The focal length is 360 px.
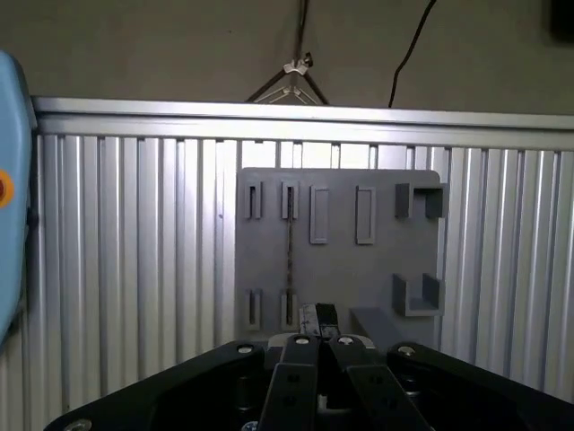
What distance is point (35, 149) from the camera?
35.2 cm

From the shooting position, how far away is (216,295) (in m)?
0.371

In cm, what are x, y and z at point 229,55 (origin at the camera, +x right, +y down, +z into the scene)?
(-18.2, -50.9, 109.2)

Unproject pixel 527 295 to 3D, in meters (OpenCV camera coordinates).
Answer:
(0.261, 0.083, 0.381)

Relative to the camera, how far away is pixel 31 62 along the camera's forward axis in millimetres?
1076

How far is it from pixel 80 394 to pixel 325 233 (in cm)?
30.9

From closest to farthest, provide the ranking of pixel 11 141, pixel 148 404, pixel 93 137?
pixel 148 404 → pixel 11 141 → pixel 93 137

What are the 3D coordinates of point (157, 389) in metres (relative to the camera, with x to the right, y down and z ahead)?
(-0.033, 0.043, 0.089)

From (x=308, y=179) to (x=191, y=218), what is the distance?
12.6cm

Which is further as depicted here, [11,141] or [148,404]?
[11,141]

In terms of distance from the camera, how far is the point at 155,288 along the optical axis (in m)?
0.367

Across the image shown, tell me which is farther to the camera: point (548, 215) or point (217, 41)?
point (217, 41)

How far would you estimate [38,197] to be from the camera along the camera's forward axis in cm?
35.5

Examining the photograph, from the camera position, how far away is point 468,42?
3.705ft

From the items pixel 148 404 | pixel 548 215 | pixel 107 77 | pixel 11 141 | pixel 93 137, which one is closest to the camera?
pixel 148 404

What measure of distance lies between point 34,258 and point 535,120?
54.0 cm

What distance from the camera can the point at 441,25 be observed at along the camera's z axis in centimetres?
112.2

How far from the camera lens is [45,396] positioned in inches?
14.55

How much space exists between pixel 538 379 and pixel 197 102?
471 millimetres

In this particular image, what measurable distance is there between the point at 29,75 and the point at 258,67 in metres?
0.706

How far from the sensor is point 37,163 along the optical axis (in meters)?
0.353

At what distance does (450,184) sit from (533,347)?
202 mm

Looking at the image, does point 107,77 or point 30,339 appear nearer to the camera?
point 30,339
